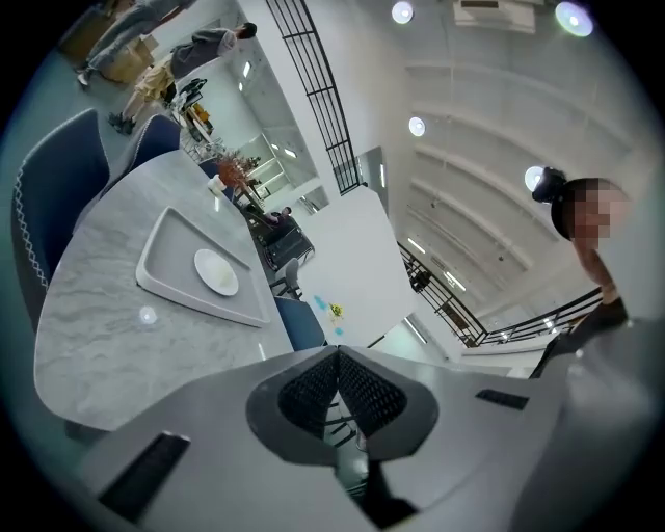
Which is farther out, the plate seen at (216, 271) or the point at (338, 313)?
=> the point at (338, 313)
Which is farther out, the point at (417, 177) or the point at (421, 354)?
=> the point at (417, 177)
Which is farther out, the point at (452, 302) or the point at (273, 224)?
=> the point at (452, 302)
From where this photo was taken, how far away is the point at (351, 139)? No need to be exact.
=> 3.6 metres
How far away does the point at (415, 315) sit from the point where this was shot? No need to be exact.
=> 4.0 metres
